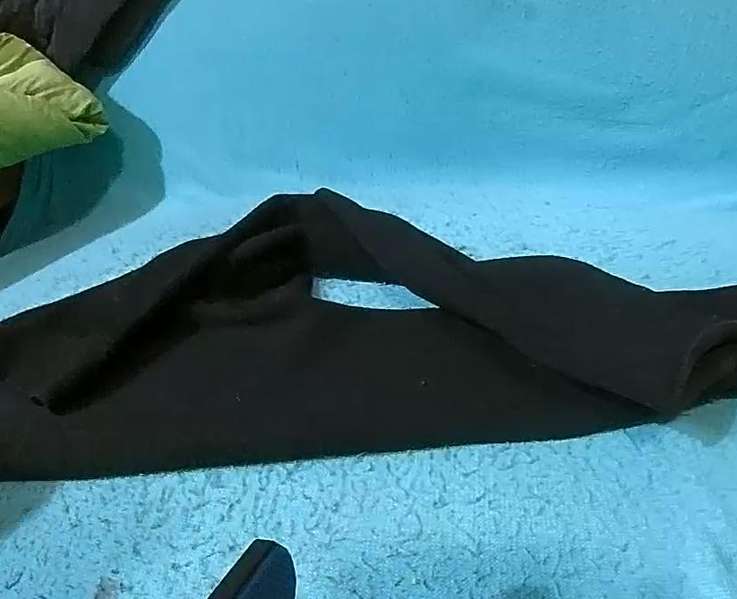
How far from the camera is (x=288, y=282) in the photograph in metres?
0.367

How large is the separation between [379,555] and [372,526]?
0.046ft

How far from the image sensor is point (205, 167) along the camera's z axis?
691 mm

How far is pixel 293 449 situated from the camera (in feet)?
0.755

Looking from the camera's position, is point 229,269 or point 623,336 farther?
point 229,269

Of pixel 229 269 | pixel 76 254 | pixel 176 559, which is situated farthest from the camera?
pixel 76 254

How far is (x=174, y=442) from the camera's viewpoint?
236 mm

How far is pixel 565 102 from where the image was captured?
1.828ft

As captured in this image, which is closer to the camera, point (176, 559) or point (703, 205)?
point (176, 559)

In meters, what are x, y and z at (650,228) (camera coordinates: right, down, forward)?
(0.238, -0.068, 0.429)

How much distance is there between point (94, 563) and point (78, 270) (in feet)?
1.314

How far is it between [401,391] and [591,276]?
0.133 meters

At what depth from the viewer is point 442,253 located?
0.310 meters

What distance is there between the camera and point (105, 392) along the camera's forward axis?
0.269 m

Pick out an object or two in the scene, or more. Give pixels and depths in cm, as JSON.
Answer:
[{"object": "blue blanket", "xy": [595, 65], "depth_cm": 53.6}]

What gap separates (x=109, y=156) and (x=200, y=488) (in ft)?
2.161

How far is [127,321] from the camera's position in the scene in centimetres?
29.6

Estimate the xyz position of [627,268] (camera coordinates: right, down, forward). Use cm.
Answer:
(18.0, -2.6, 35.9)
